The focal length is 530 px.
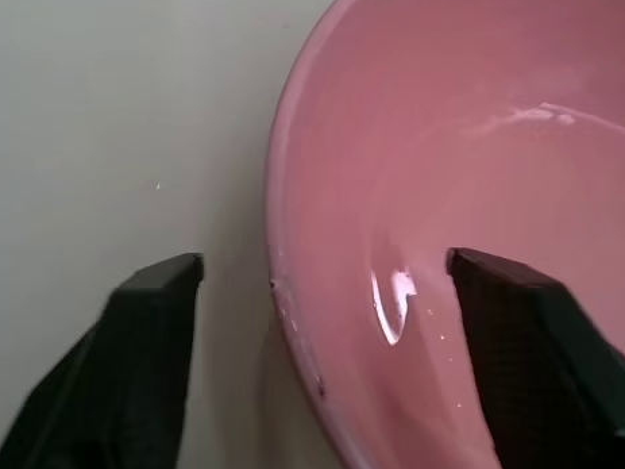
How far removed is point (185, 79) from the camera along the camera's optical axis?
144 mm

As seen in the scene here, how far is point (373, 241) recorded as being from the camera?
12.0 cm

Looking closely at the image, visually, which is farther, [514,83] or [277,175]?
[514,83]

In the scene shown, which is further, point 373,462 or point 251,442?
point 251,442

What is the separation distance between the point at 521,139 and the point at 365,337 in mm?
71

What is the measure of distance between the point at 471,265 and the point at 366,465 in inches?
1.65

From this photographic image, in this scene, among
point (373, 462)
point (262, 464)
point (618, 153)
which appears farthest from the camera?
point (618, 153)

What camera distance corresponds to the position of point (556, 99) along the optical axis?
0.141 m

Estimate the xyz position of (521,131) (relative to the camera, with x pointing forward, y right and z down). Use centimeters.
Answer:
(14.1, 5.5, -2.7)

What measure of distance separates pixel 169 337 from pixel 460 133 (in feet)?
0.302

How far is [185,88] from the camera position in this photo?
0.143 metres

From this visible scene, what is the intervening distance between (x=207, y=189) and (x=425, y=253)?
5.5 centimetres

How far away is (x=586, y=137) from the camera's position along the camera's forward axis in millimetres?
142

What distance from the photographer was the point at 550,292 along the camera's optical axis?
0.073m

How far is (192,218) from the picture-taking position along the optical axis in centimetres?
12.7

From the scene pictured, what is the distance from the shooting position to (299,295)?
0.074 meters

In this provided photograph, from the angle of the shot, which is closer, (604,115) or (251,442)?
(251,442)

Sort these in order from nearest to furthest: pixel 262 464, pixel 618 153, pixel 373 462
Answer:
pixel 373 462 → pixel 262 464 → pixel 618 153

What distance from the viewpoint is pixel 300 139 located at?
8.4cm

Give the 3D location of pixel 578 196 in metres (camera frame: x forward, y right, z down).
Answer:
(0.138, 0.069, -0.010)

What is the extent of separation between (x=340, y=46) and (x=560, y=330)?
54 mm

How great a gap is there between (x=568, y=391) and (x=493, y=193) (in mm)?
79

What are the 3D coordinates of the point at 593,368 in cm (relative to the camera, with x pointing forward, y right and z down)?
(6.3, 3.3, 1.6)
